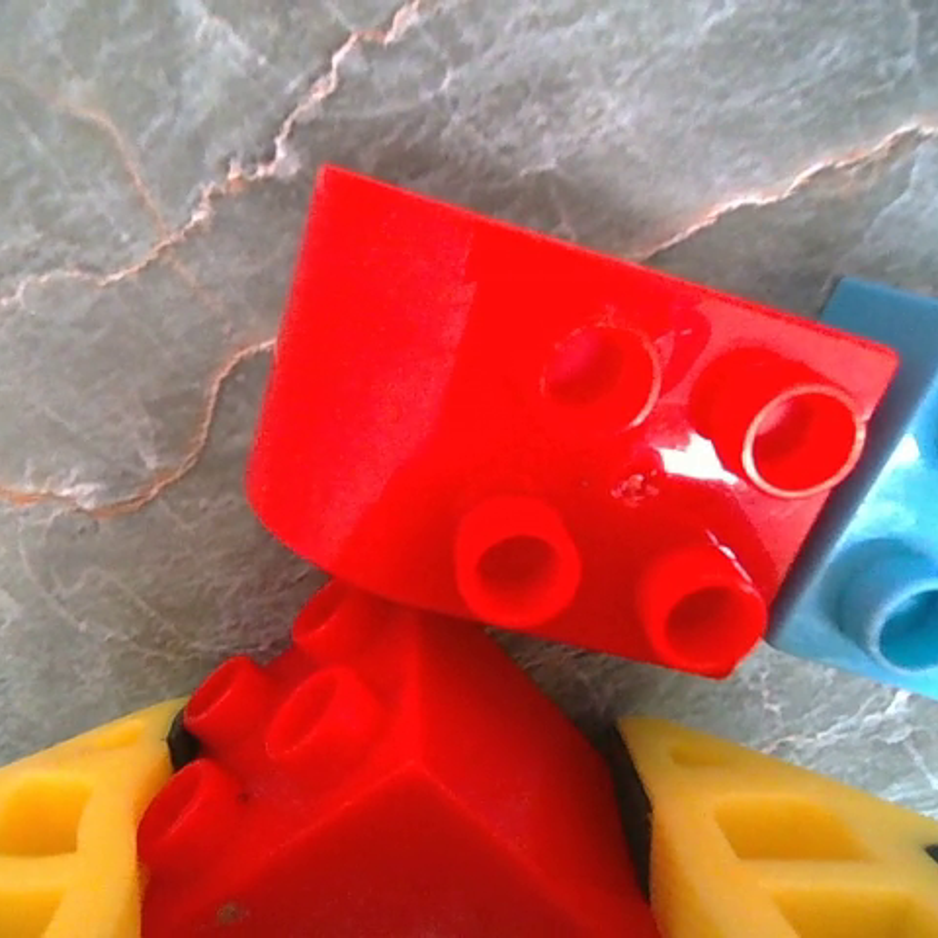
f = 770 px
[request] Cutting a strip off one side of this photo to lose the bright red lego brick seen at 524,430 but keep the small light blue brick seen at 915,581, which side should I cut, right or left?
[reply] Left.
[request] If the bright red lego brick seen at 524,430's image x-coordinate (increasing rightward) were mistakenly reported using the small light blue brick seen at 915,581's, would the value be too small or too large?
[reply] Too large.
